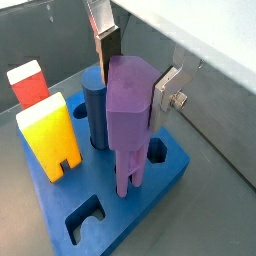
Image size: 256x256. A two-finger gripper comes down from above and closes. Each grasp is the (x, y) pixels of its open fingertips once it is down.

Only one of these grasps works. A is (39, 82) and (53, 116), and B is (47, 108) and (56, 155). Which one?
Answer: B

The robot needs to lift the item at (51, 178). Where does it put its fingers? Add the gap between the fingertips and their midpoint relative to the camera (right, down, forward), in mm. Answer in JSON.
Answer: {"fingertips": [[22, 145], [73, 113]], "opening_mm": 68, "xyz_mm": [-99, 1, 203]}

